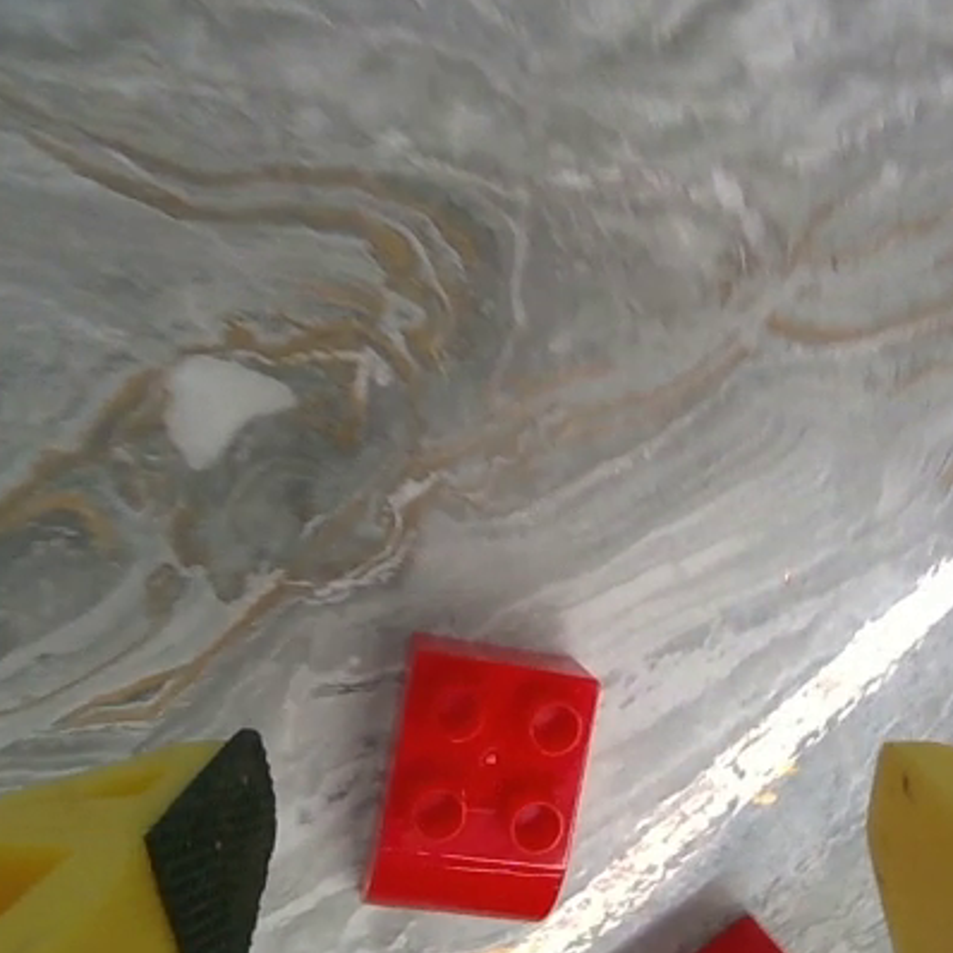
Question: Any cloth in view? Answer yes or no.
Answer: No

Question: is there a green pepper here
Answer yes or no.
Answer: No

